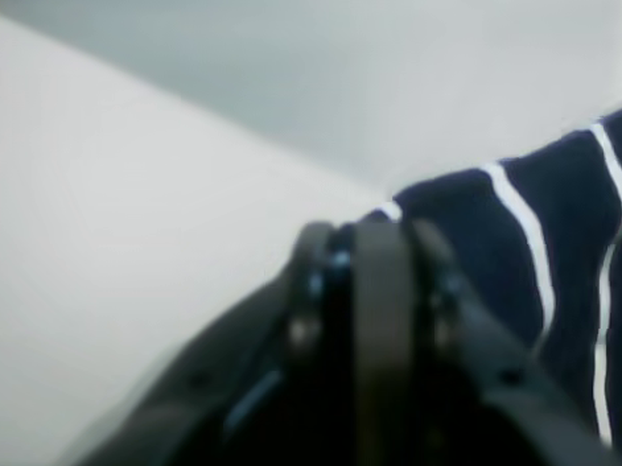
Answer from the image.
far object the white table seen at (61, 259) vs the spot at (227, 335):
white table seen at (61, 259)
distance the spot at (4, 155) to the white table seen at (61, 259) (inches):
1.2
range to the spot at (377, 106) (inches):
7.2
sensor-to-spot at (563, 159) distance (inches):
6.5
the spot at (402, 112) depth (inches):
7.2
point-to-point distance the spot at (377, 106)–the spot at (396, 156) (inches):
0.5
camera range to the spot at (114, 273) (inches):
7.2
the spot at (396, 156) camera depth (inches):
7.2
